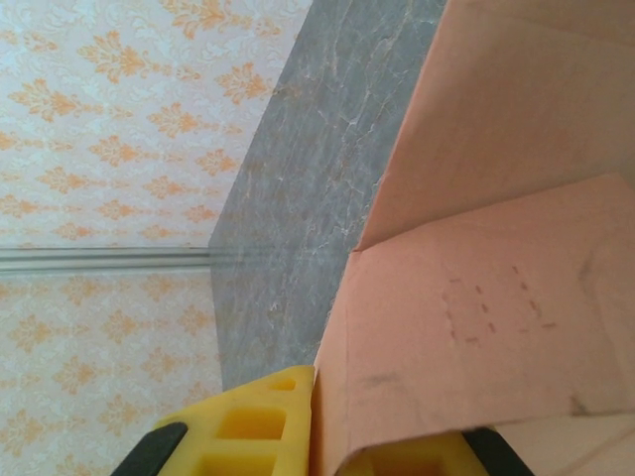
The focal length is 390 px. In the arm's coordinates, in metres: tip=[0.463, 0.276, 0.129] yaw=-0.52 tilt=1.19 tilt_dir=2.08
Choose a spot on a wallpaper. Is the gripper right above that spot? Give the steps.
Wallpaper: pixel (120, 119)
Where the gripper would land: (594, 337)
Offset right in the picture ≈ -0.392 m
Offset up in the picture ≈ 0.180 m
Picture right, in the arm's axes = (cos(yaw), sin(yaw)) = (cos(-0.52), sin(-0.52)) = (0.868, -0.497)
Picture up, in the arm's axes = (-sin(yaw), cos(yaw)) = (0.497, 0.868)
Move = offset right × picture right + offset up × picture up = -0.392 × (0.868, -0.497) + 0.180 × (0.497, 0.868) = (-0.251, 0.351) m
Goal = tip + move = (0.463, 0.276) + (-0.251, 0.351) = (0.212, 0.627) m
Distance to move = √((-0.251)² + 0.351²) = 0.432 m
Lined up (within 0.02 m)? 0.432 ≥ 0.02, so no
